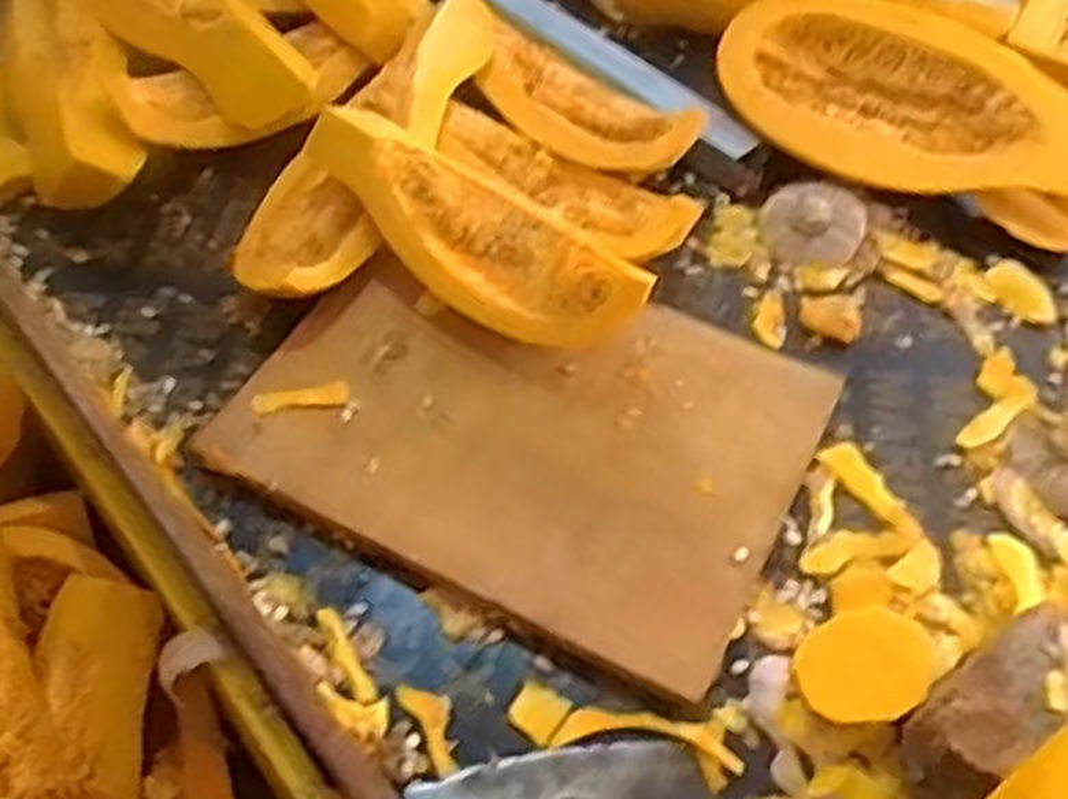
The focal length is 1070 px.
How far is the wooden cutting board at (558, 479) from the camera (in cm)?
75.2
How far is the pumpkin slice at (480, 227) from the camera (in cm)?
80.3
